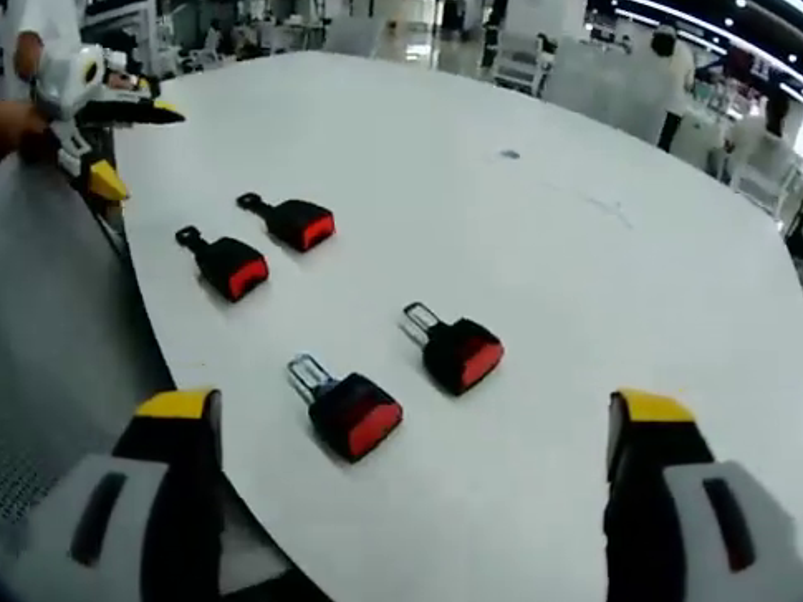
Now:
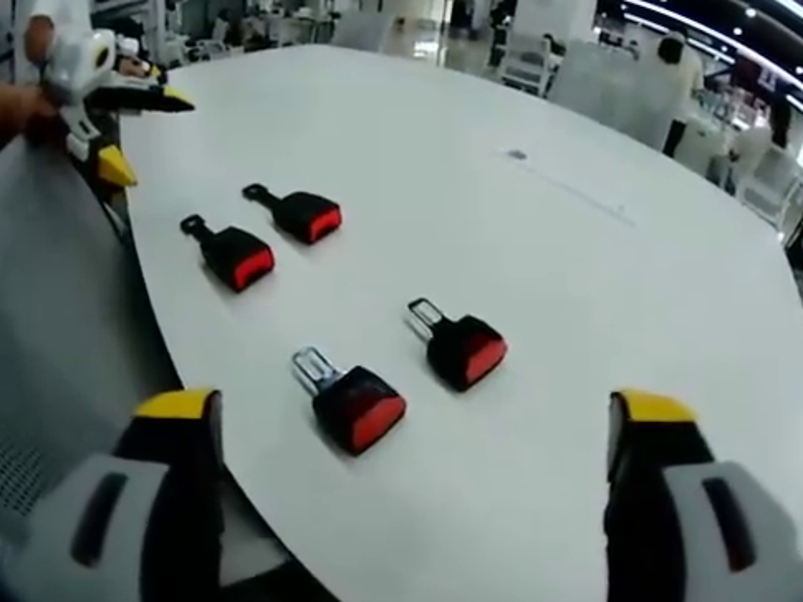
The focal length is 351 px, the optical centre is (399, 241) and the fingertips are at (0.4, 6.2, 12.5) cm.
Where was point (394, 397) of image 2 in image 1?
[391, 403]
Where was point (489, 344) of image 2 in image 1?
[485, 348]
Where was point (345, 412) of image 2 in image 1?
[341, 419]
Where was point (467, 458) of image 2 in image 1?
[463, 462]
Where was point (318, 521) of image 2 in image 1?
[317, 526]
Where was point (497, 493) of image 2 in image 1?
[492, 496]
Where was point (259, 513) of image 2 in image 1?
[258, 521]
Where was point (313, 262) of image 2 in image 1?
[307, 269]
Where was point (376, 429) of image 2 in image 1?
[373, 435]
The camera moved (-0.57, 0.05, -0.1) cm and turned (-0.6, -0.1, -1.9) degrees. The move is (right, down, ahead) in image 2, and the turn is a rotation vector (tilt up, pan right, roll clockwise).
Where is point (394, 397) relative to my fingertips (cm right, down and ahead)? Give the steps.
Match in image 1: (391, 403)
Lens distortion: small
With the camera's turn undone = (391, 403) rotated by (0.6, 0.1, 1.9) degrees = (386, 398)
Shift in x = 386 - 394 = -8 px, too small to triangulate
Estimated depth ≈ 21.1 cm
Right of the camera ≈ -0.3 cm
Down from the camera ≈ 10.1 cm
From the fingertips = (right, down, depth) - fingertips = (-0.3, 10.1, 21.1) - (0.4, 6.2, 12.5) = (-0.7, 3.9, 8.6) cm
Between the fingers? no
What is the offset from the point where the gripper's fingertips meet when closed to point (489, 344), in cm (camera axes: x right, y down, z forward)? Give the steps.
Match in image 1: (485, 348)
Lens distortion: small
With the camera's turn undone = (485, 348) rotated by (0.6, 0.1, 1.9) degrees = (482, 347)
Shift in x = 482 - 489 = -7 px, too small to triangulate
Estimated depth ≈ 24.8 cm
Right of the camera ≈ 6.7 cm
Down from the camera ≈ 7.7 cm
From the fingertips = (right, down, depth) - fingertips = (6.7, 7.7, 24.8) - (0.4, 6.2, 12.5) = (6.3, 1.5, 12.3) cm
Between the fingers? no
